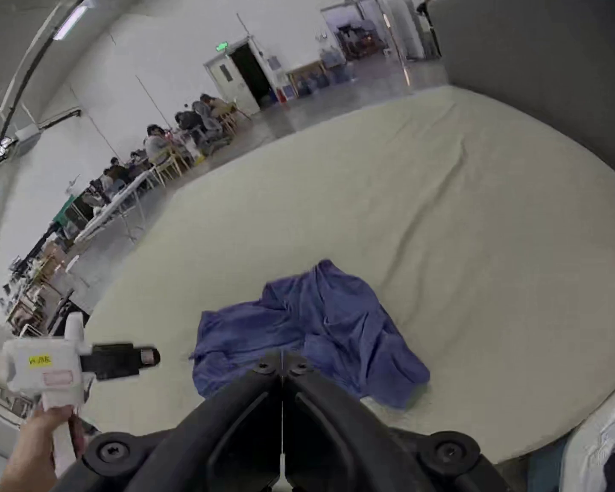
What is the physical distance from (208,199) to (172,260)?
403mm

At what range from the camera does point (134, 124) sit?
5781 mm

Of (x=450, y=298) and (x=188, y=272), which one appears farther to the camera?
(x=188, y=272)

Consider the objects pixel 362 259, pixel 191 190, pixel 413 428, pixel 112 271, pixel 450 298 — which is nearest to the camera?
pixel 413 428

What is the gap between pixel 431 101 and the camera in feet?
3.119

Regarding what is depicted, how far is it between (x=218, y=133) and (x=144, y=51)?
4.348 meters

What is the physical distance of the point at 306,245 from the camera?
56.7cm

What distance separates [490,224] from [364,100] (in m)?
3.666

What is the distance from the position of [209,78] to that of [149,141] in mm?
3071

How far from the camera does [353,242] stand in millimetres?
517

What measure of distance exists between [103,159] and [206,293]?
9619mm

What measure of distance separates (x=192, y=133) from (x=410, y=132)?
4635mm

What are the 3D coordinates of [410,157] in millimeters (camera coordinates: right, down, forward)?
(315, -265, 666)

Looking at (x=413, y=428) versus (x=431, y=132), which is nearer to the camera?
(x=413, y=428)

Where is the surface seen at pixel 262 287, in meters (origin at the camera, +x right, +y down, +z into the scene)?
(-0.100, 0.093, 0.525)

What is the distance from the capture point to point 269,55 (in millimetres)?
5156

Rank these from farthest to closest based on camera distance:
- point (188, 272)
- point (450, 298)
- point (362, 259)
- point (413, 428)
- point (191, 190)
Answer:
1. point (191, 190)
2. point (188, 272)
3. point (362, 259)
4. point (450, 298)
5. point (413, 428)

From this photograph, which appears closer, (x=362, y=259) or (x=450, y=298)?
(x=450, y=298)

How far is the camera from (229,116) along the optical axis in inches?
199.14

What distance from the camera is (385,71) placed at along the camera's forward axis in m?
4.734

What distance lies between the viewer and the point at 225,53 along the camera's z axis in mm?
4969

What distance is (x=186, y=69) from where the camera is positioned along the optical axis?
5040 mm

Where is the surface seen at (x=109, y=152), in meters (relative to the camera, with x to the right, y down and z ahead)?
(-6.855, -3.369, 6.158)
